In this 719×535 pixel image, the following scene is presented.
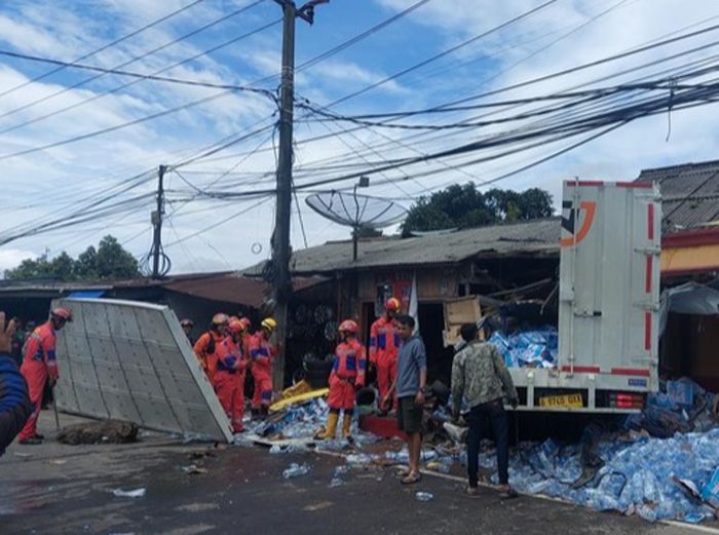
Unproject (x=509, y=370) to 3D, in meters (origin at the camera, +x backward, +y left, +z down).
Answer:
(-8.56, -1.65, 1.13)

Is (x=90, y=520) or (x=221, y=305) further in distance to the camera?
(x=221, y=305)

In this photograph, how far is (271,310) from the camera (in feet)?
49.1

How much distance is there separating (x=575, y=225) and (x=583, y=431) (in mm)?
2404

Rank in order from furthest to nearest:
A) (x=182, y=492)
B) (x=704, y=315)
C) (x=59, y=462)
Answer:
(x=704, y=315), (x=59, y=462), (x=182, y=492)

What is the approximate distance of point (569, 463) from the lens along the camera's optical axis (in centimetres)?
849

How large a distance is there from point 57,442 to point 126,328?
6.01ft

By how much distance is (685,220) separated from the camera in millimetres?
12664

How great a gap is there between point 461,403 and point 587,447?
173 centimetres

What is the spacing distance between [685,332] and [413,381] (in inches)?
210

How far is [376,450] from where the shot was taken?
33.1 ft

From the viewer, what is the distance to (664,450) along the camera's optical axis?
25.5 feet

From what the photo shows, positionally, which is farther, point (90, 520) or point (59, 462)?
point (59, 462)

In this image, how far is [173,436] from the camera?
11422 mm

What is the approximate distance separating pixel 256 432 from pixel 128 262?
106ft

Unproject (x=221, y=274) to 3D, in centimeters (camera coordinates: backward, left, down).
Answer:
(-1952, 346, 18)

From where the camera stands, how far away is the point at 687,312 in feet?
34.0

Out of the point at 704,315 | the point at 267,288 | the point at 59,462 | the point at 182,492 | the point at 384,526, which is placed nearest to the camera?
the point at 384,526

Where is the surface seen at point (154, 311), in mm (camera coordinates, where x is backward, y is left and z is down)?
(-10680, 2807, 605)

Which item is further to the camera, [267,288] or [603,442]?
[267,288]

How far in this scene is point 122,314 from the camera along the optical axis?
448 inches

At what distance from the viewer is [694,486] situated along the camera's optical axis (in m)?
7.04

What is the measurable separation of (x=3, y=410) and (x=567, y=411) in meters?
6.72
